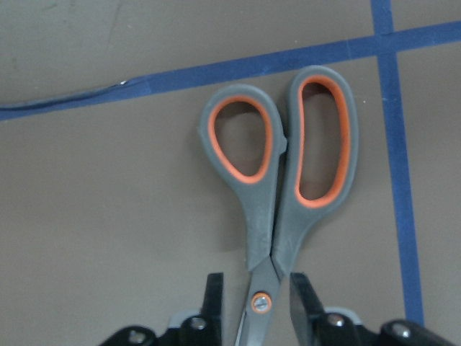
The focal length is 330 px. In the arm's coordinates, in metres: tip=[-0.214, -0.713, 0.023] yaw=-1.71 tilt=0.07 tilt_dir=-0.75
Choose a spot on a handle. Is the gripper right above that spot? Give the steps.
Handle: at (300, 212)
Spot straight below the gripper: (253, 281)
Gap right in the image ≈ 0.023 m
Gap up in the image ≈ 0.039 m
Image right, in the arm's axes = (cos(yaw), sin(yaw)) = (cos(-1.71), sin(-1.71)) = (-0.139, -0.990)
Image up, in the arm's axes = (-sin(yaw), cos(yaw)) = (0.990, -0.139)
Move = gap right * image right + gap up * image up = 0.023 * (-0.139, -0.990) + 0.039 * (0.990, -0.139) = (0.035, -0.028) m
Goal = tip + move = (-0.214, -0.713) + (0.035, -0.028) = (-0.179, -0.741) m
Distance to move = sqrt(0.035^2 + (-0.028)^2) = 0.045 m
Lined up (within 0.02 m)? 0.045 >= 0.02, so no
